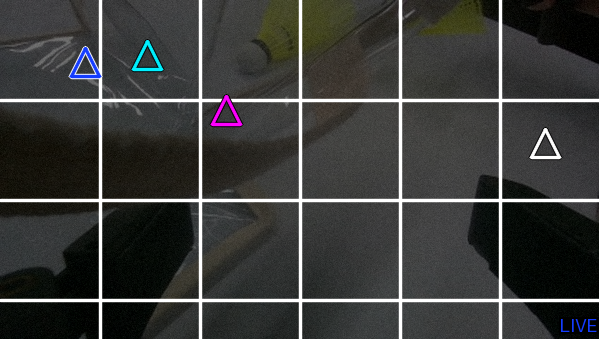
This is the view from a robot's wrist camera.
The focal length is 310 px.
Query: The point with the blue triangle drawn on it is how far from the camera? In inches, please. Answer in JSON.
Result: {"answer_in": 9.2}
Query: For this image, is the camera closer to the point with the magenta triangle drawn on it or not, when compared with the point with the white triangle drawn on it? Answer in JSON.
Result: {"answer": true}
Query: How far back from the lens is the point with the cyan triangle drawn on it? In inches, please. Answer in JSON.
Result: {"answer_in": 10.0}
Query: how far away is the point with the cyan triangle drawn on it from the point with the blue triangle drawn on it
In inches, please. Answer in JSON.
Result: {"answer_in": 1.8}
